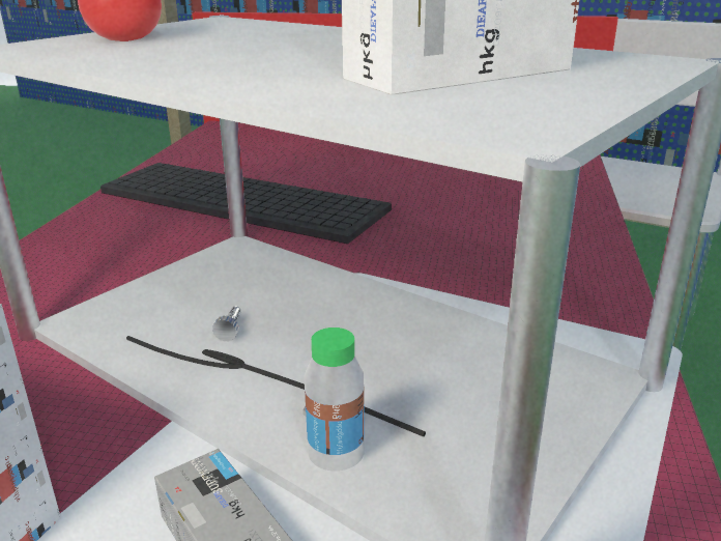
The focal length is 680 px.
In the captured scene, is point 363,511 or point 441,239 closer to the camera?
point 363,511

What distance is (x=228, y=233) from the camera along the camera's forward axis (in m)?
0.911

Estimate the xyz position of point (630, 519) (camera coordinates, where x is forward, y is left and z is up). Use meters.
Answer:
(0.466, -0.183, -0.169)

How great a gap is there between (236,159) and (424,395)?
405 millimetres

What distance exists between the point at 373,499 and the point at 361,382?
8.0 centimetres

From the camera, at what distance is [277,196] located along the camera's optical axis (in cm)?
98.9

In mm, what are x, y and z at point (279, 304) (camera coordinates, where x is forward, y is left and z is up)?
(716, 85, -35)

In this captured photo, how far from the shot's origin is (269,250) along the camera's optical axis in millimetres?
837

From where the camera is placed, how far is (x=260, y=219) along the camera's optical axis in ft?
3.039

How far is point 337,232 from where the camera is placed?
0.878m

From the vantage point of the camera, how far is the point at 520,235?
0.289 m

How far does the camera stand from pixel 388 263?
0.826 meters

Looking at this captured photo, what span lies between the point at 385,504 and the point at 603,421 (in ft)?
0.641

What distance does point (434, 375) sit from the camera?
599 millimetres

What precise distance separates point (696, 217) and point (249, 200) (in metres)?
0.616

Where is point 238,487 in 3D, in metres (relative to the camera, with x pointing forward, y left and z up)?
(0.442, 0.079, -0.141)

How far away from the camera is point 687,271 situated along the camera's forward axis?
544 millimetres

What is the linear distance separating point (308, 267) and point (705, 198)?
0.425 meters

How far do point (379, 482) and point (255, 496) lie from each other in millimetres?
95
